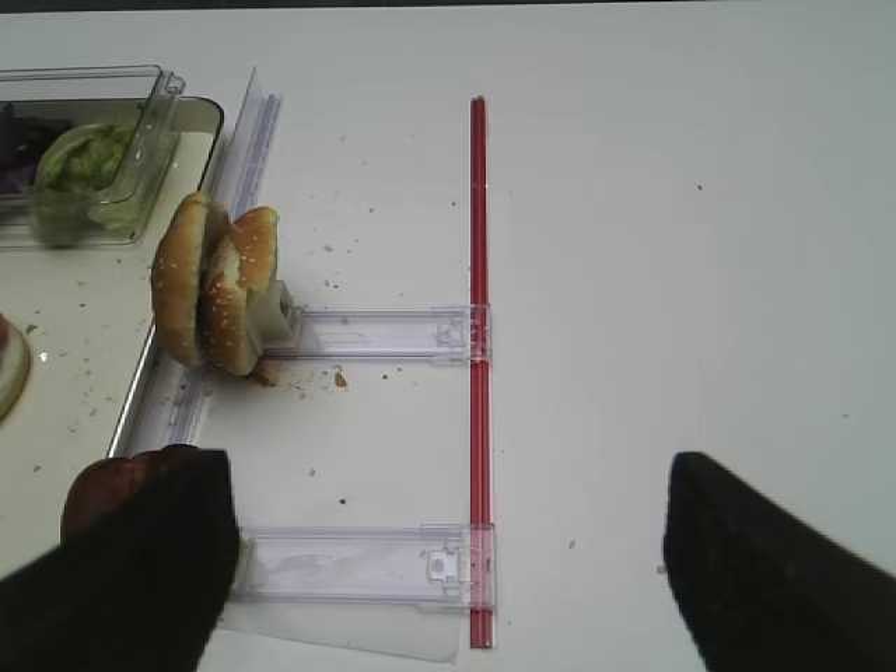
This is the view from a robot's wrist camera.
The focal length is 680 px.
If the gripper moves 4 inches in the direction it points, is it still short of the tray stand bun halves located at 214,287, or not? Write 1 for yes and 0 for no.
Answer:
1
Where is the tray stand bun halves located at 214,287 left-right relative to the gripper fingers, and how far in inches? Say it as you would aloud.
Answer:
Left by four inches.
